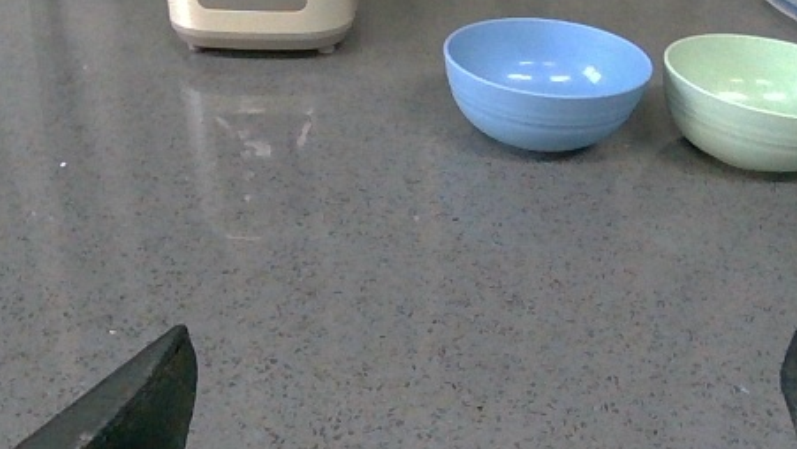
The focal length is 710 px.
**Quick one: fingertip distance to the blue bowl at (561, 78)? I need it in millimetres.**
I'd put it at 427 millimetres.

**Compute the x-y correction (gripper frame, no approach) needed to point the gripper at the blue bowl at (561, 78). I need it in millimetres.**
Go 95 millimetres to the right and 104 millimetres down.

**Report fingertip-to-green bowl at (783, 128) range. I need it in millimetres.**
Looks like 361 millimetres.

